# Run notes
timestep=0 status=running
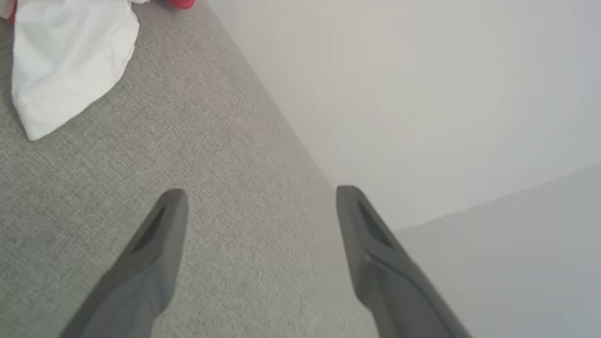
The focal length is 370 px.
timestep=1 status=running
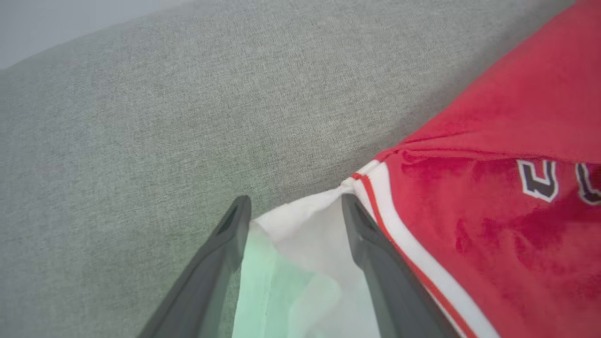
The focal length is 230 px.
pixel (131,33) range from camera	18 cm
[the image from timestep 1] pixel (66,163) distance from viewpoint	14 cm
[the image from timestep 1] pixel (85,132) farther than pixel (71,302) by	3 cm
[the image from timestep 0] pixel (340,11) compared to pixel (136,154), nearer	pixel (136,154)
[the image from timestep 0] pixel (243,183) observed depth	29 cm
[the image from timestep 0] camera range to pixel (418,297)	7 cm
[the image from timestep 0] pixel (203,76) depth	30 cm
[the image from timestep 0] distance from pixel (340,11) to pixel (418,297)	60 cm
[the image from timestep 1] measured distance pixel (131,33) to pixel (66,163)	11 cm
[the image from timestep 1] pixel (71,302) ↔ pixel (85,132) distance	11 cm
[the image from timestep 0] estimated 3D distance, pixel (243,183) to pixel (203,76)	9 cm
